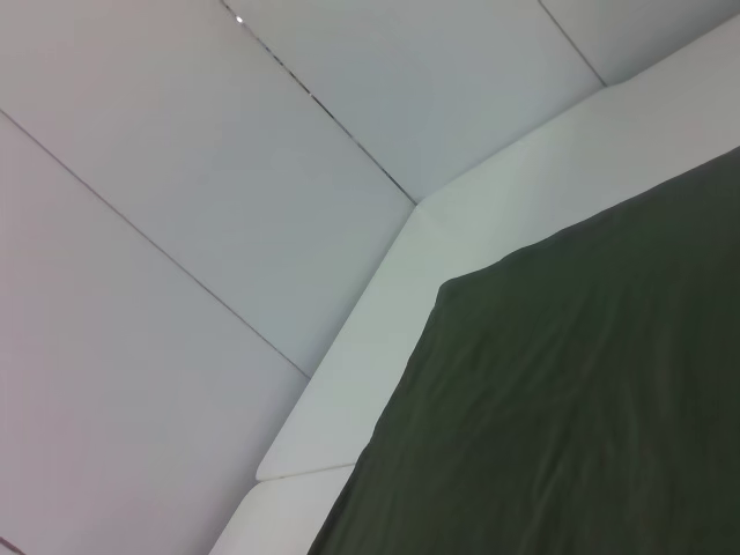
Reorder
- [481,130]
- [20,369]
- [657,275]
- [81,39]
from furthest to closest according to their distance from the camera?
[481,130] → [81,39] → [20,369] → [657,275]

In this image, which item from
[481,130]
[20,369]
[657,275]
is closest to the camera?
[657,275]

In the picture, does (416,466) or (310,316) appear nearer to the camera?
(416,466)

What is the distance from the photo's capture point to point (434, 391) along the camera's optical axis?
0.706m

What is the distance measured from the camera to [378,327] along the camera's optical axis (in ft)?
3.144

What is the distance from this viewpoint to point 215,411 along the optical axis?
94.3cm

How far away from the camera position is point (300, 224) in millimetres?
1092

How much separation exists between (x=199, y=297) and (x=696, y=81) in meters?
0.669

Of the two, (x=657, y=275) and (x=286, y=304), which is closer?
(x=657, y=275)

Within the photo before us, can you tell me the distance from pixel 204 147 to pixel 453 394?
0.560 m

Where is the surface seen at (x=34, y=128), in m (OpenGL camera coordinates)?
(-0.425, 0.187, -0.876)

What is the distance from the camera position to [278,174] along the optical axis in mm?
1084

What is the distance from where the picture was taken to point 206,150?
1017 mm

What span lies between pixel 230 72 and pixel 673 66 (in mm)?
618

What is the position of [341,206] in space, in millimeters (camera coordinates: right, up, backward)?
(-58, 120, -1146)

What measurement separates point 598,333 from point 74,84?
0.733 meters

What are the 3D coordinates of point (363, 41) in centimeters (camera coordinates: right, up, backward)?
(-2.0, 35.1, -103.4)

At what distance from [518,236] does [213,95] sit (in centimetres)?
51.2

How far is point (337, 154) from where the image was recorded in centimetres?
115.7

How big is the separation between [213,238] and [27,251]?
0.242 meters

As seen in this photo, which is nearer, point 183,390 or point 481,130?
point 183,390

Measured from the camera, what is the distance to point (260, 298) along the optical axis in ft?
3.357

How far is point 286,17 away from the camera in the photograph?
1051 millimetres
